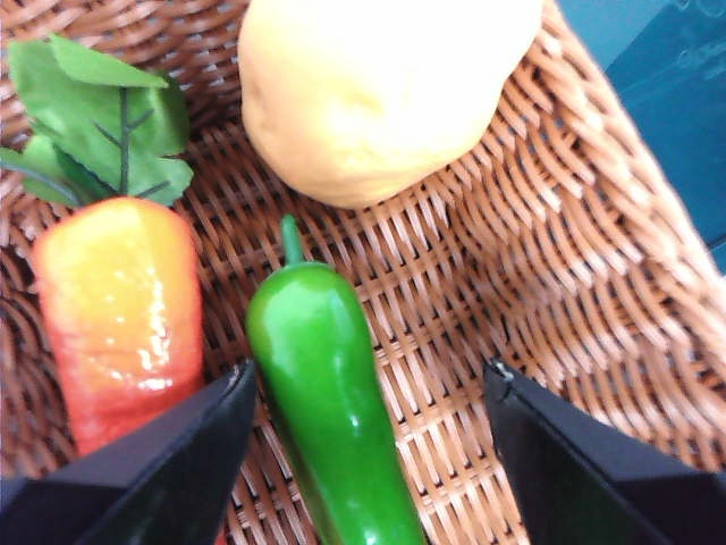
Which of the glossy green pepper @ [330, 397] or the red-orange vegetable @ [119, 312] is nearest the gripper's fingertips? Answer: The glossy green pepper.
For alignment with the tan potato @ [380, 85], how much vertical motion in the tool frame does the gripper need? A rough figure will do. Answer: Up 71 millimetres.
Along the viewing direction, how far away is the tan potato @ [380, 85]? A rough figure will do. Answer: 110 millimetres.
